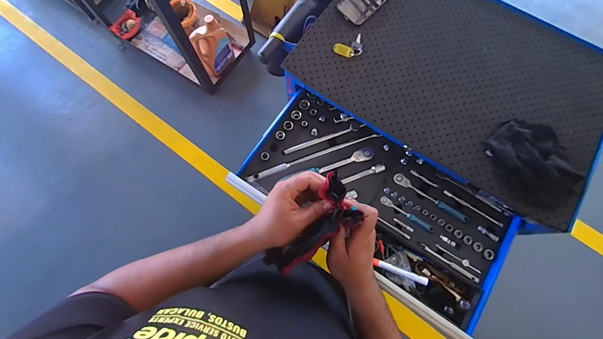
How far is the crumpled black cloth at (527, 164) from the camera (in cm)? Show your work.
Endpoints: (500, 123), (559, 207)
Physical size ≈ 20.6 cm
Size in the image = √((559 - 500)² + (207 - 123)²) = 103 px
Focal length ≈ 270 px
Distance from the camera = focal length · physical size / size in the image = 270 · 20.6 / 103 = 54.0 cm
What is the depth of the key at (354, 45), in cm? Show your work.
Endpoints: (332, 50), (361, 37)
Physical size ≈ 7.3 cm
Size in the image = √((361 - 332)² + (50 - 37)²) = 32 px
Distance from the camera = focal length · physical size / size in the image = 270 · 7.3 / 32 = 61.6 cm
